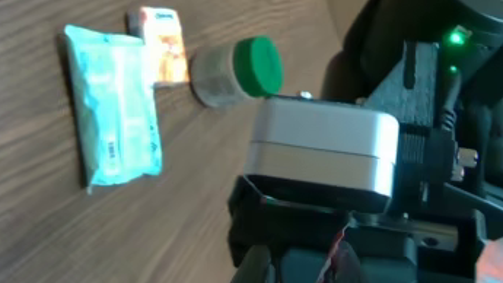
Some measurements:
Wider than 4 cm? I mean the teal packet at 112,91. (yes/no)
yes

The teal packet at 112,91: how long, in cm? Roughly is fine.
Approximately 12 cm.

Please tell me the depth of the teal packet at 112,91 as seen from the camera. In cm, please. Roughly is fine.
It's about 39 cm away.

